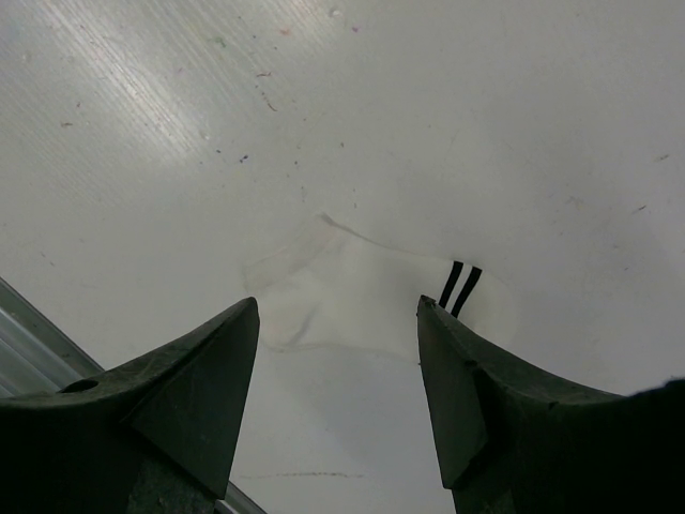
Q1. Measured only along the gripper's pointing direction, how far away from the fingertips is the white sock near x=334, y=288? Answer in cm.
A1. 8.8

